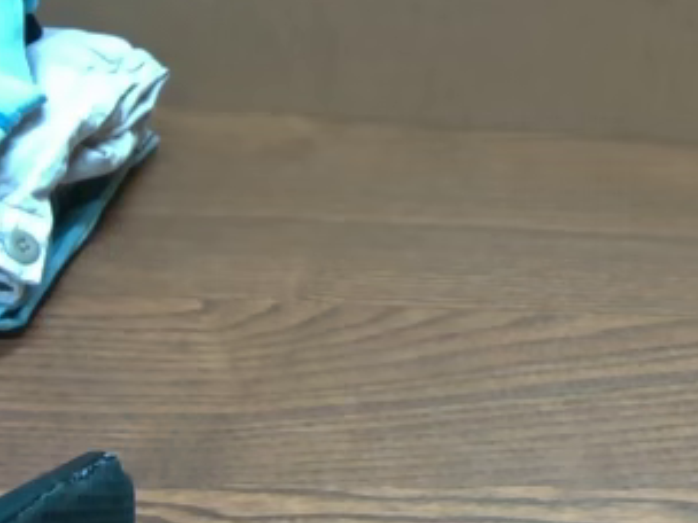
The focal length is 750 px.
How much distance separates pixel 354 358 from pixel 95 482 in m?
0.278

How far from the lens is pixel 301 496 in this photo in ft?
1.000

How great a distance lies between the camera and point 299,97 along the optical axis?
61.1cm

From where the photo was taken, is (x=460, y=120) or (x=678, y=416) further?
(x=460, y=120)

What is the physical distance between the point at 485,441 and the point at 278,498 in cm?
8.9

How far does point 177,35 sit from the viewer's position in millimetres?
589

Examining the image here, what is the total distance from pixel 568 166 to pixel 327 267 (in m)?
0.225

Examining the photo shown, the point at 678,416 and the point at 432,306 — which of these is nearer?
the point at 678,416

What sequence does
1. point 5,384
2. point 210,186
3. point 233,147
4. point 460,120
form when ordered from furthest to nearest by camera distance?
point 460,120, point 233,147, point 210,186, point 5,384

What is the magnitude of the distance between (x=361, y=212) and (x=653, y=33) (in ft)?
0.905

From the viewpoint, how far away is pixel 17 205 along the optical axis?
37.2 cm

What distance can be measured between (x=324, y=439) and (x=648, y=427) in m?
0.146

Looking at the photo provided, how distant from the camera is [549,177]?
537 mm

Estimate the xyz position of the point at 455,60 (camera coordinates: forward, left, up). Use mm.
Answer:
(578, -84, 158)

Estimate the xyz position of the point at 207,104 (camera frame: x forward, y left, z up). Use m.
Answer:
(0.622, 0.109, 0.126)

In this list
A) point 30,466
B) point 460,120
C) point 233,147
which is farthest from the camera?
point 460,120

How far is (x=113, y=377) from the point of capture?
14.36 inches

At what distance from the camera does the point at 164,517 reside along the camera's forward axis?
0.300 m

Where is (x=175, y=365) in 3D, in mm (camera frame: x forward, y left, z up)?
(370, 78, -48)

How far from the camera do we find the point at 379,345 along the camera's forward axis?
14.97 inches

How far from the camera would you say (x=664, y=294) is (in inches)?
16.31

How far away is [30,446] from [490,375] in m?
0.197

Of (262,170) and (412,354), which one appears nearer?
(412,354)
